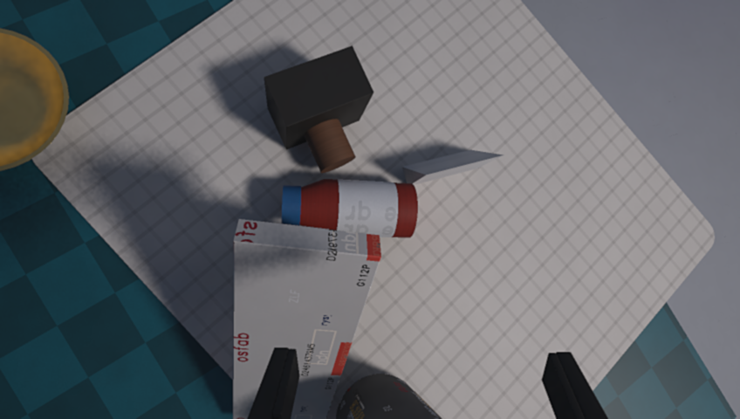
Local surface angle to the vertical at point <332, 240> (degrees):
50
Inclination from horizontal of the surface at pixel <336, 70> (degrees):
0
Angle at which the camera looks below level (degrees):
77
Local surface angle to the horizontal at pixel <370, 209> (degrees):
7
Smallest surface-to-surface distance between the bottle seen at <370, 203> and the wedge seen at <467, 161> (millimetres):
4
